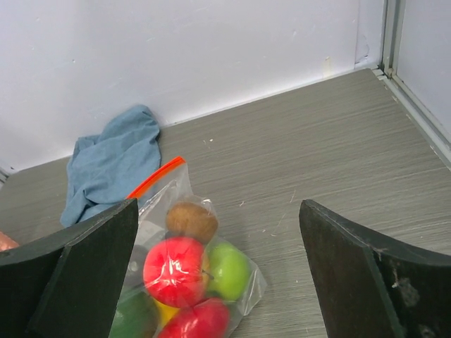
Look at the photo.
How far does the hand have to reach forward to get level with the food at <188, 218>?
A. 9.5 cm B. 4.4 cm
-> A. 9.5 cm
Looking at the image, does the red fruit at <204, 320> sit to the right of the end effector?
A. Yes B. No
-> B. No
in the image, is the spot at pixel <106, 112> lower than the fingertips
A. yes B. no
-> B. no
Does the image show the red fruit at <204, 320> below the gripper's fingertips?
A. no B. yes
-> B. yes
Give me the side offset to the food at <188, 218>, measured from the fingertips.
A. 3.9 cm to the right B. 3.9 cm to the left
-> B. 3.9 cm to the left
